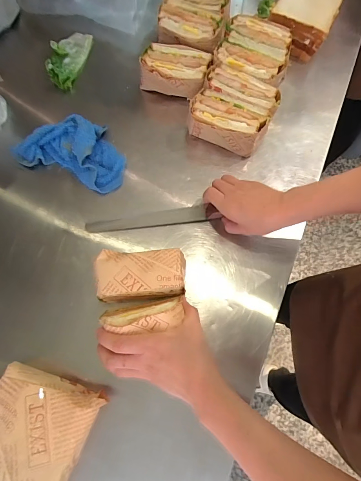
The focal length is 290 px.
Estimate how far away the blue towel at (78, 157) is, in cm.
51.3
